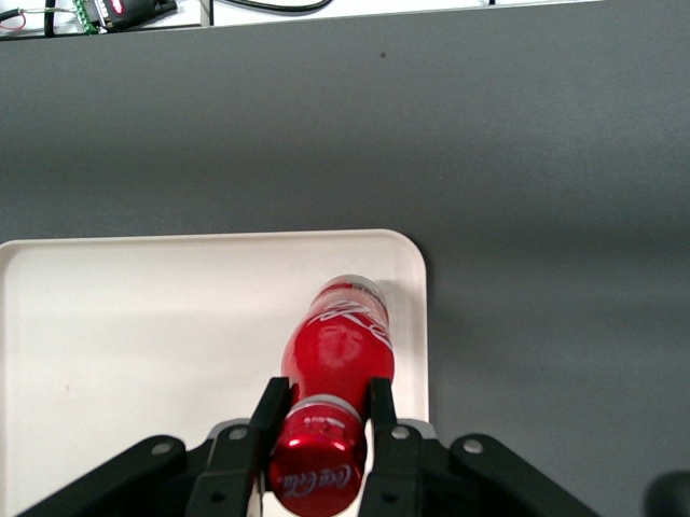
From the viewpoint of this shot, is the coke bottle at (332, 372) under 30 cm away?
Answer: yes
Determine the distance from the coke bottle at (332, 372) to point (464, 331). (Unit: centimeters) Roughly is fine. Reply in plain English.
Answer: A straight line from the coke bottle at (332, 372) to point (464, 331) would be 20 cm long.
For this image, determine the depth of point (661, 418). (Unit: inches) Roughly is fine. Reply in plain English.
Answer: The range from the camera to point (661, 418) is 12 in.
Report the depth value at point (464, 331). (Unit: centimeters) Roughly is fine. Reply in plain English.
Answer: In this image, the depth of point (464, 331) is roughly 33 cm.
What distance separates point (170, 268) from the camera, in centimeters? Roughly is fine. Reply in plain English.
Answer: Point (170, 268) lies at roughly 35 cm from the camera.
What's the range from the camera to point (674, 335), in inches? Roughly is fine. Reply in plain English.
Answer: Point (674, 335) appears at a camera distance of 12 in.
